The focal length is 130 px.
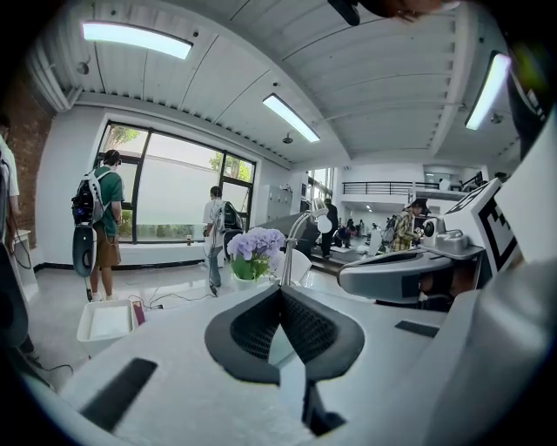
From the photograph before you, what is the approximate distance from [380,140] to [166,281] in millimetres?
4605

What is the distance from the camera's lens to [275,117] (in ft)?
6.44

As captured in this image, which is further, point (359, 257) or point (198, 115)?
point (359, 257)

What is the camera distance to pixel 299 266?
85.4 cm

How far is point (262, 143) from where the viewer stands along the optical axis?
2933 mm

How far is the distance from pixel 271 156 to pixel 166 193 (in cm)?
268.9

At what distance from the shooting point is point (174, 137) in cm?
194.5

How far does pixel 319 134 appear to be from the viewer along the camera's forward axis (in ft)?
7.60

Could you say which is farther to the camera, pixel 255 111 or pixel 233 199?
pixel 233 199

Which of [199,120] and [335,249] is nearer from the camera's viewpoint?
[199,120]

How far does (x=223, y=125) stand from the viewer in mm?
2211

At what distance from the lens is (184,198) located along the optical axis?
7.641 ft

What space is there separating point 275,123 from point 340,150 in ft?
5.47

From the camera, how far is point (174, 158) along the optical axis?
2.06m

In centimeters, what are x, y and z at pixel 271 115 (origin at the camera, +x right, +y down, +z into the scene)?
(-14.0, -185.1, 192.8)

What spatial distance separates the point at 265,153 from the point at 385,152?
9.599 ft

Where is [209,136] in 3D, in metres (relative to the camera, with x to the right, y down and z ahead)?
(-1.426, -1.741, 2.228)

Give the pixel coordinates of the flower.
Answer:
[254,253]
